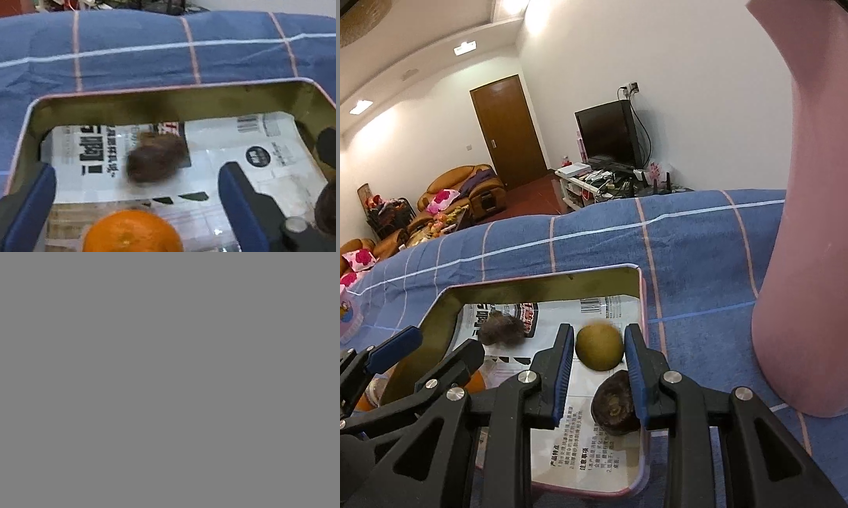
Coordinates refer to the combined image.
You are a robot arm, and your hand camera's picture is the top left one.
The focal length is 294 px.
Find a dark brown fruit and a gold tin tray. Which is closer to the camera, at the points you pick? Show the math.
Dark brown fruit: at (157, 158), depth: about 16.8 cm
Gold tin tray: at (173, 95), depth: about 18.9 cm
Comparison: 16.8 < 18.9
Answer: dark brown fruit
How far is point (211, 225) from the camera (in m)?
0.15
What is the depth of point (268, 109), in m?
0.21
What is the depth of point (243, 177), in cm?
9.7
